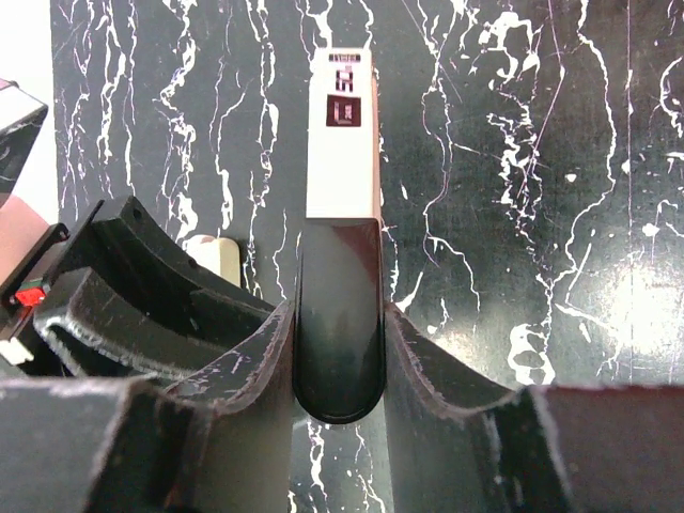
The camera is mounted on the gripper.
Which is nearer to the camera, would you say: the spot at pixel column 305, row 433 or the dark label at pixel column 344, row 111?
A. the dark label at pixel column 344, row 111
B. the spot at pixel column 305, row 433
A.
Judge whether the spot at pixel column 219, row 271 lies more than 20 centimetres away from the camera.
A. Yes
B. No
A.
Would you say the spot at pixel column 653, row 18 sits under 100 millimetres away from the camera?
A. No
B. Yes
A.
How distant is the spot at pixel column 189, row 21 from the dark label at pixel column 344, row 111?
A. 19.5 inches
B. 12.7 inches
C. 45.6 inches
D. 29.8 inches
B.
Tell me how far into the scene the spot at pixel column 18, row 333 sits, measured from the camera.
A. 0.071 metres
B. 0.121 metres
B.
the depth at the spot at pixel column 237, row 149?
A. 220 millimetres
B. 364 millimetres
B.
